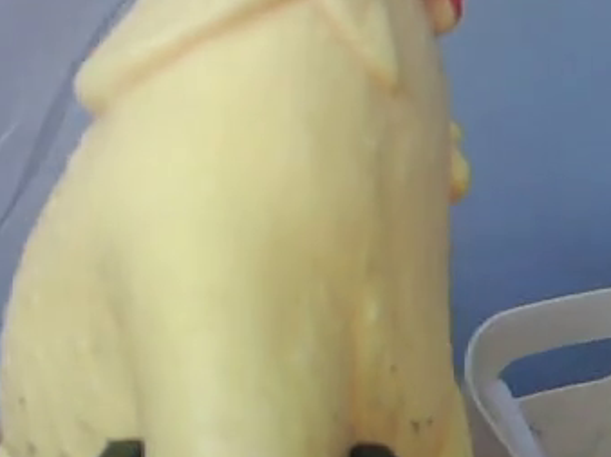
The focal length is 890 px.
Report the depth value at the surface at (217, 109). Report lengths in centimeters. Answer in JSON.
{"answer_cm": 11.1}
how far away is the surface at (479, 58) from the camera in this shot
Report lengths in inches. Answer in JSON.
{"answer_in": 18.5}
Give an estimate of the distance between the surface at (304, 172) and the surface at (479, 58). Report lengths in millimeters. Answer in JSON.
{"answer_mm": 379}
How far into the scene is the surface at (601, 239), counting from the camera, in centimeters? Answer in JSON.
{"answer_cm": 59.9}
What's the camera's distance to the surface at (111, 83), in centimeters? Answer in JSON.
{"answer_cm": 11.8}
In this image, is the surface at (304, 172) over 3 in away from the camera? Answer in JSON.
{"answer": true}
